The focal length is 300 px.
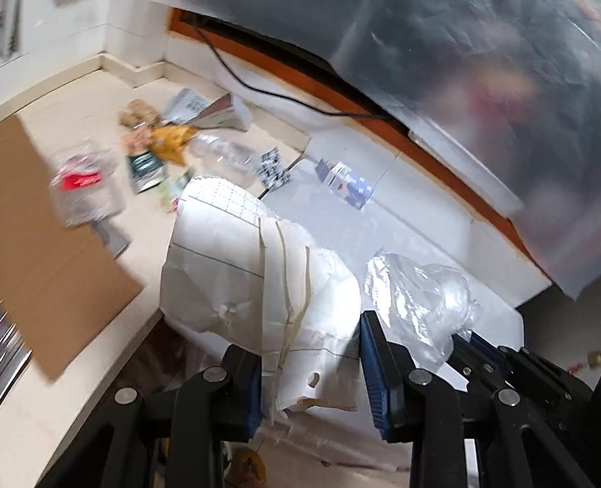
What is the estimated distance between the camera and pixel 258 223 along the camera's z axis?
0.095 metres

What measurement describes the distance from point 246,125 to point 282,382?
49.1 cm

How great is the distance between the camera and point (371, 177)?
0.511m

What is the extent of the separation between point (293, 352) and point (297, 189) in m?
0.411

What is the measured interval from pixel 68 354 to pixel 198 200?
0.882ft

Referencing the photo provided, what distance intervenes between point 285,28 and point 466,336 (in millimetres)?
428

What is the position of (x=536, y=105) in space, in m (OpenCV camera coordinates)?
(0.320, -0.191, 0.281)

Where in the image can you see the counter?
[70, 406]

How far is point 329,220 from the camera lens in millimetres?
471

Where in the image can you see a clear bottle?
(224,155)

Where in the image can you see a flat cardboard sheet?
(36, 250)

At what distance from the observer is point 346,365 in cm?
10.1

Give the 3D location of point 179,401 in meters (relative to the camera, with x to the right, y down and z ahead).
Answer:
(-0.030, 0.039, 0.062)

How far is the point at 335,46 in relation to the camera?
1.150 ft

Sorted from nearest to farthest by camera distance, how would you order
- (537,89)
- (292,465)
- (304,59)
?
(537,89)
(304,59)
(292,465)

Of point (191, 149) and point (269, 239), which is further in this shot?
point (191, 149)

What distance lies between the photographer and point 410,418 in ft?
0.199

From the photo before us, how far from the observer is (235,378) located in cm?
7.6

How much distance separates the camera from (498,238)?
1.511ft

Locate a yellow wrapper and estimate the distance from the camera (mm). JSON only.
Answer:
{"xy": [170, 141], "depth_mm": 388}

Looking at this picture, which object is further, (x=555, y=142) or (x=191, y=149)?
(x=191, y=149)
